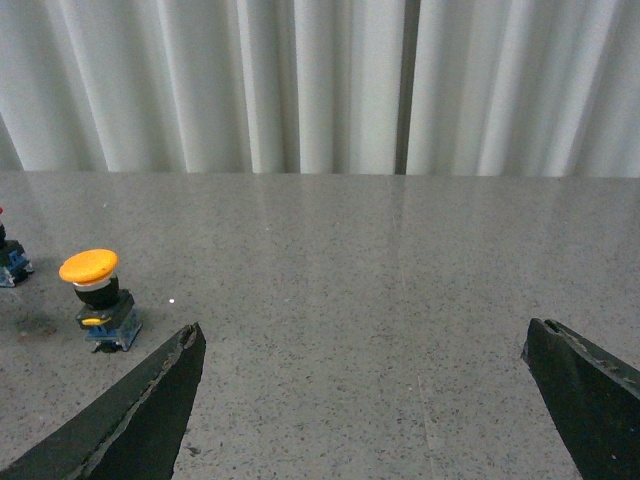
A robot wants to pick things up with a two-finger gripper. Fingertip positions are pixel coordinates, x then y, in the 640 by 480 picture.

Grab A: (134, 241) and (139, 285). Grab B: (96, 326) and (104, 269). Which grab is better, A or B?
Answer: B

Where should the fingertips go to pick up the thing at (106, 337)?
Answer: [[55, 310], [141, 282]]

